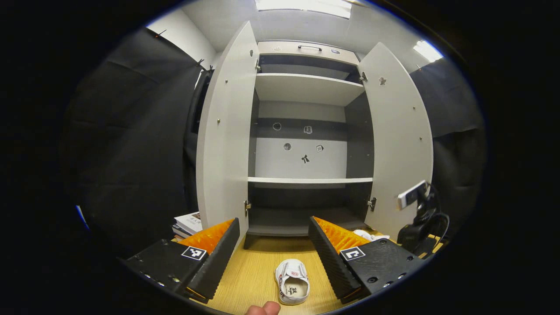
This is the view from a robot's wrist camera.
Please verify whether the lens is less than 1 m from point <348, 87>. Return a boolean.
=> true
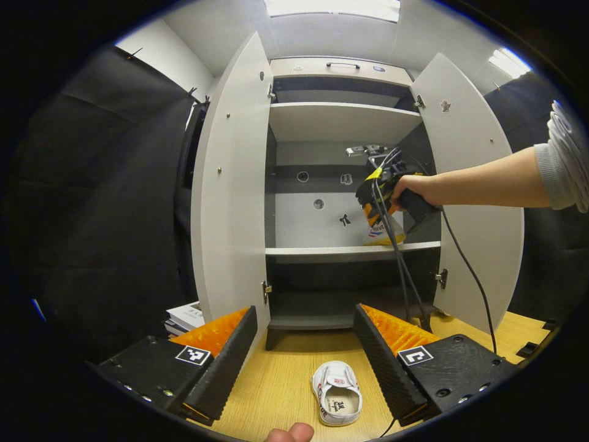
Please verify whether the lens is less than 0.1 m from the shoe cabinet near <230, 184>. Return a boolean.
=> false
